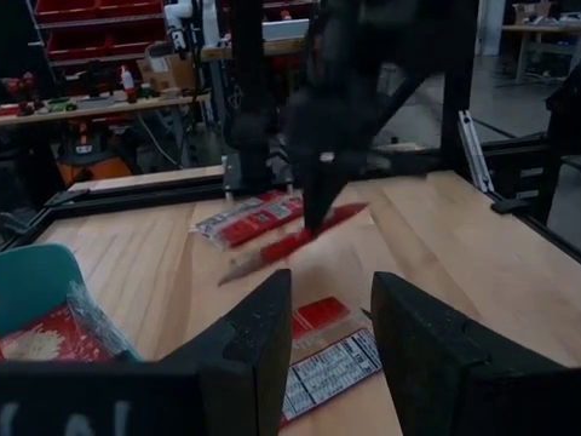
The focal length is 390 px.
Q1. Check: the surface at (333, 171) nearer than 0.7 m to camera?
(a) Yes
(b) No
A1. (a) Yes

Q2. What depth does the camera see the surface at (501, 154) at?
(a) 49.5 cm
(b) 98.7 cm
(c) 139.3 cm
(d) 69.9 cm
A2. (d) 69.9 cm

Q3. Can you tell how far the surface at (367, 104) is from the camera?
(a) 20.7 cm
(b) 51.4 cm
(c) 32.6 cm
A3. (c) 32.6 cm

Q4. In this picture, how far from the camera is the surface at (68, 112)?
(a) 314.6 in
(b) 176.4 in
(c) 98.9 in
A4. (c) 98.9 in

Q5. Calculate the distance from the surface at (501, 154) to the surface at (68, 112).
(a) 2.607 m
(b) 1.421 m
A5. (a) 2.607 m

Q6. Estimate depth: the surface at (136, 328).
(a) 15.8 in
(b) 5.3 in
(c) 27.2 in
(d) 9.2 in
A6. (a) 15.8 in

